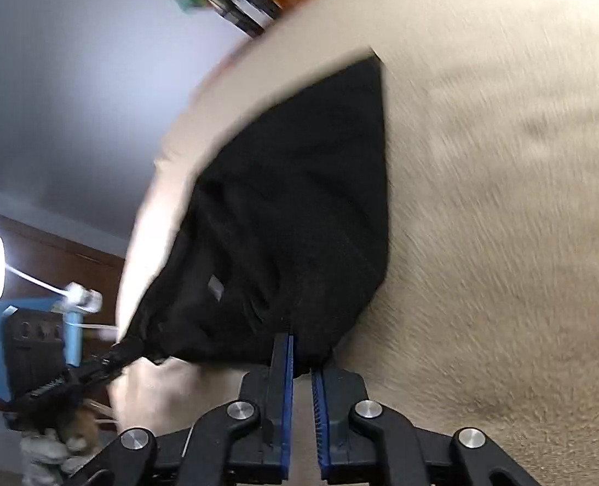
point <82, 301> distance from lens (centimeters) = 66.4
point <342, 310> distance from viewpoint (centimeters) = 14.5
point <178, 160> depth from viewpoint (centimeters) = 48.2
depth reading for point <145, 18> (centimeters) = 46.9
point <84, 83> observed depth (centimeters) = 62.0
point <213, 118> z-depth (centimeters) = 42.6
